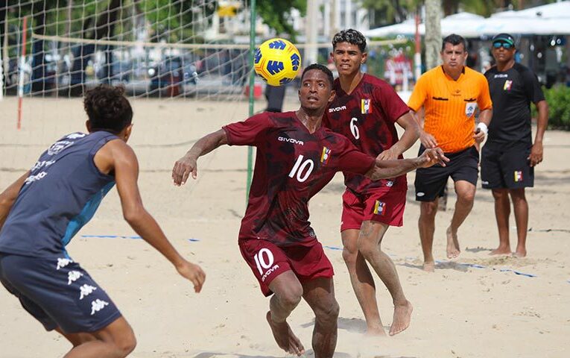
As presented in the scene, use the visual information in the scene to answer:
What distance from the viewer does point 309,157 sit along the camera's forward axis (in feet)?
32.2

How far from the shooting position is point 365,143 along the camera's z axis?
39.1 ft

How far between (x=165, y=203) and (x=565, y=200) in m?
5.55

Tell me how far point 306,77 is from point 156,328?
284cm

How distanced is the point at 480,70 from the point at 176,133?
1024 inches

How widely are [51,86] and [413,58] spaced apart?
20.1 metres

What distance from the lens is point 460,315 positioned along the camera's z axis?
13.0 m

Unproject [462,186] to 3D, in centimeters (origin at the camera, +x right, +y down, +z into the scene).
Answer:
(150, 6, 1544)

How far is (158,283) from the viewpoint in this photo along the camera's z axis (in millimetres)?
14437

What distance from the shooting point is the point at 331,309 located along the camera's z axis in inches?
396

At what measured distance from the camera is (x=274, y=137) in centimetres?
983

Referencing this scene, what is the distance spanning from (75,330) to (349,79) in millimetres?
4553

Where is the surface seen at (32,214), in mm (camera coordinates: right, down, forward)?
(-1051, 147, 7590)

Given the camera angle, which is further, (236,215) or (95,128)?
(236,215)

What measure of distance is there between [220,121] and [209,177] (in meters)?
17.3

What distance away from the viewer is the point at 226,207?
22797mm

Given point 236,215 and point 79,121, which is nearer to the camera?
point 236,215

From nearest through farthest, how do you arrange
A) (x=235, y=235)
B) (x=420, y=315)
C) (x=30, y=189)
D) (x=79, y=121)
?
(x=30, y=189) → (x=420, y=315) → (x=235, y=235) → (x=79, y=121)

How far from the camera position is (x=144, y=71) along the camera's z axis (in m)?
64.0

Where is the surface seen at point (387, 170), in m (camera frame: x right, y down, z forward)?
(0.57, -0.05, 10.20)

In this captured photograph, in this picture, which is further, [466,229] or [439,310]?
[466,229]

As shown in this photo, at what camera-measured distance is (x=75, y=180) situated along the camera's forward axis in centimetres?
762

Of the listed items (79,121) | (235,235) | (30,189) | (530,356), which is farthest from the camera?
(79,121)
